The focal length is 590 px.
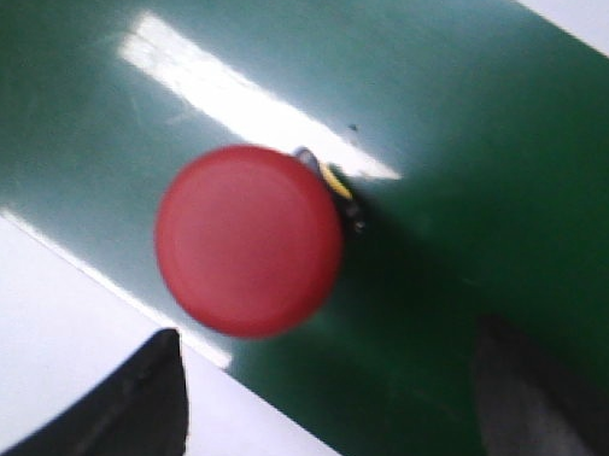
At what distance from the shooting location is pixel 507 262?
0.598ft

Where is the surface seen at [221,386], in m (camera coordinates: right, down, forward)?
(-0.037, 0.071, 0.270)

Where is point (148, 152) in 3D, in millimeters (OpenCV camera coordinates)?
(-51, -25, 195)

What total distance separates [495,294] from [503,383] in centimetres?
8.9

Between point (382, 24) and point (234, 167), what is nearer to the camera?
point (234, 167)

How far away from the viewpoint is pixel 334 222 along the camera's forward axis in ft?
0.374

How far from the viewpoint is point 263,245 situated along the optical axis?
11.1 centimetres

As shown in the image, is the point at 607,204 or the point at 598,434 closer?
the point at 598,434

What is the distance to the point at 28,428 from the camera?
0.918ft

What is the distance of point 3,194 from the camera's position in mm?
202

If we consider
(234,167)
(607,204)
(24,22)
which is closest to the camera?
(234,167)

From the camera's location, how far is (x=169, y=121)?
19.4 centimetres

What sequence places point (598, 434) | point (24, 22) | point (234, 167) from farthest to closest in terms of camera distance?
1. point (24, 22)
2. point (234, 167)
3. point (598, 434)

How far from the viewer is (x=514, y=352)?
96mm

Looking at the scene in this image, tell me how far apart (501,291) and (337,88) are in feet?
0.266

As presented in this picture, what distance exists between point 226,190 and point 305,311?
27 mm

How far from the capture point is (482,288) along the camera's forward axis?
0.602ft

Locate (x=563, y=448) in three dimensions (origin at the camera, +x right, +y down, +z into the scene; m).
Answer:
(0.033, 0.028, 0.077)

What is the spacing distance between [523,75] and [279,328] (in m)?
0.117

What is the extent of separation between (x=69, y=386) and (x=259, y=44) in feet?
0.598

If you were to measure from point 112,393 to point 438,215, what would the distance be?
12.1 cm

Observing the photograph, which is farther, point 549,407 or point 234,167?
point 234,167

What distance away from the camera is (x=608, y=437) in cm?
7.3
